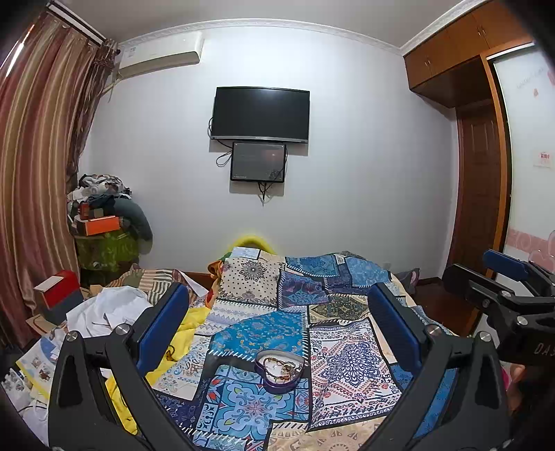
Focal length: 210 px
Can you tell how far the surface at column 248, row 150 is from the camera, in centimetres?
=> 147.3
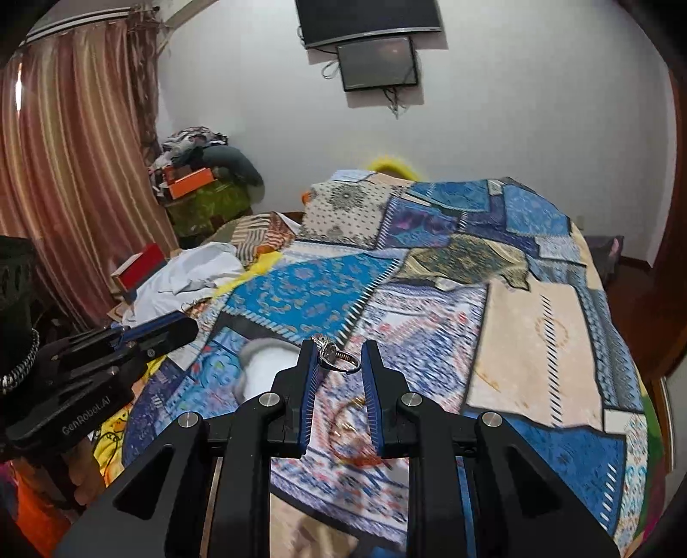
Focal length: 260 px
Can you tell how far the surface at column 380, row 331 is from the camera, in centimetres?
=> 33.6
